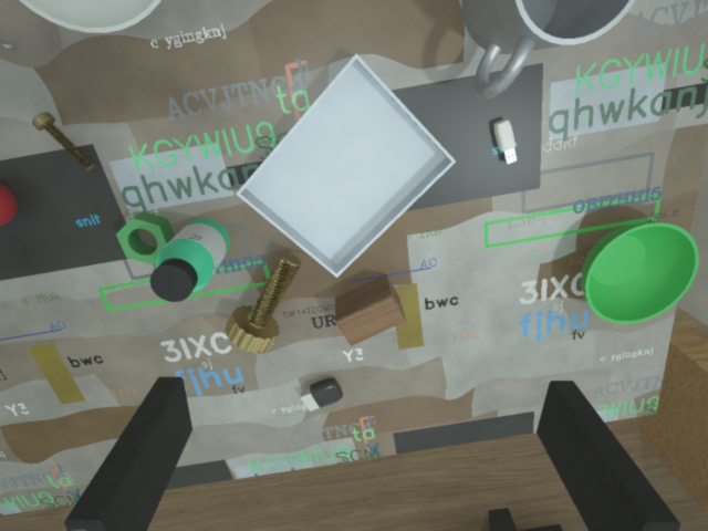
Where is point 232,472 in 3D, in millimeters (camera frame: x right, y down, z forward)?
(-148, 254, 503)

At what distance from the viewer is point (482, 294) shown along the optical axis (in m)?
0.415

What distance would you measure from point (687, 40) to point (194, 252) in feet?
1.386

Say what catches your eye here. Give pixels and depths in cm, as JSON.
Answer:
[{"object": "mug", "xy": [516, 25], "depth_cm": 24.2}, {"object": "bolt", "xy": [257, 321], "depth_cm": 37.8}, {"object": "bottle", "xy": [189, 260], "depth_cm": 30.7}, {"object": "plug", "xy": [506, 139], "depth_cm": 34.1}, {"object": "block", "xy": [368, 310], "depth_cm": 36.4}, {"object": "tray", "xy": [346, 169], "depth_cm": 35.4}]

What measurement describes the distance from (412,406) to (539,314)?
0.174m

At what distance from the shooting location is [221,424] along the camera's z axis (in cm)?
47.0

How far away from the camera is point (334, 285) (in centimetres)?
40.3

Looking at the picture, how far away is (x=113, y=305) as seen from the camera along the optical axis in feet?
1.318

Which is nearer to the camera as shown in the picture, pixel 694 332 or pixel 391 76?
pixel 391 76

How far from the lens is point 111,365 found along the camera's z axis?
1.412 feet

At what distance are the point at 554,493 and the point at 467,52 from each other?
86.01 inches

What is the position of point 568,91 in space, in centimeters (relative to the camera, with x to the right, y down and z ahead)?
(17.6, -14.4, 33.8)

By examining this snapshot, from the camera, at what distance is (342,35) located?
31.5 centimetres

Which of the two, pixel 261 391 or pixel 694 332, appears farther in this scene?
pixel 694 332

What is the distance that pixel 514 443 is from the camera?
5.795 feet

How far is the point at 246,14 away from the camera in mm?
306

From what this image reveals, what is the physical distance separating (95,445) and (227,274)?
27.9 centimetres

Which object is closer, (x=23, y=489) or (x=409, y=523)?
(x=23, y=489)
